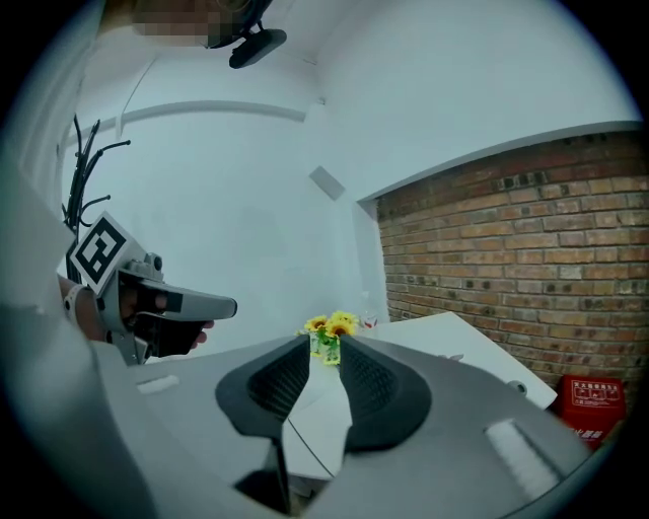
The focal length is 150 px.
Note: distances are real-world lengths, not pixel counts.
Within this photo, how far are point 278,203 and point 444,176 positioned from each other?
873 mm

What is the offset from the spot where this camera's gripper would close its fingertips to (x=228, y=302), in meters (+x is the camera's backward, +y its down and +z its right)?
(-0.047, -0.001, -0.101)

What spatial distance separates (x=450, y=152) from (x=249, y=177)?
94.6cm

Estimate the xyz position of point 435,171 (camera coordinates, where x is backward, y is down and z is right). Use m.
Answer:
(-0.540, -0.375, 0.487)

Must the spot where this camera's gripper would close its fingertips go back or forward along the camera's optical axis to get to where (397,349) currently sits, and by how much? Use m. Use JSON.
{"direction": "back", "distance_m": 0.027}

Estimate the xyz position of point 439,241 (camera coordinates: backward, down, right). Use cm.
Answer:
(-65.8, -7.5, 56.9)

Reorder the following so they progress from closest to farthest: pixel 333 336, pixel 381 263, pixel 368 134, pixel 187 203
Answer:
pixel 333 336
pixel 187 203
pixel 368 134
pixel 381 263

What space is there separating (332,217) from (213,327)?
3.042ft

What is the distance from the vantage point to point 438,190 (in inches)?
24.28

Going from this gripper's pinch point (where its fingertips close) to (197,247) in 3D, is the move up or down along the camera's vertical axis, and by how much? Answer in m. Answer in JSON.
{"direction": "up", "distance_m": 0.096}

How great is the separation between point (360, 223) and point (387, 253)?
265 millimetres

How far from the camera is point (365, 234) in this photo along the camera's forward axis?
0.933m

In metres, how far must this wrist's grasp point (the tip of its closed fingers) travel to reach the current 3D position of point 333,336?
0.389

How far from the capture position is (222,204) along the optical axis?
0.672 m

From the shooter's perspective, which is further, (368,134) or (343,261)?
(343,261)

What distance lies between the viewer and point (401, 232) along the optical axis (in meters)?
0.845

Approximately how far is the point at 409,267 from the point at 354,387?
876 millimetres

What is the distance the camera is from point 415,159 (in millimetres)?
545

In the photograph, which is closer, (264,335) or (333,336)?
(333,336)

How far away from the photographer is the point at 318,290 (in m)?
0.910

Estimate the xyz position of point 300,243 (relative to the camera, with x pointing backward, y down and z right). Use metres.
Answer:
(-0.875, -0.076, -0.139)

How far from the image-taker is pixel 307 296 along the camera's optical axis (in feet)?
2.866

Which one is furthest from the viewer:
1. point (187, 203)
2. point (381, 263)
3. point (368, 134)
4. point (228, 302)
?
point (381, 263)

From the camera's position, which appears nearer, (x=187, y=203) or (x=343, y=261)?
(x=187, y=203)

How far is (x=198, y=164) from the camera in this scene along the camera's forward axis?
597mm

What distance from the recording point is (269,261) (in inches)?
30.78

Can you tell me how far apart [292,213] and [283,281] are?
1.279 feet
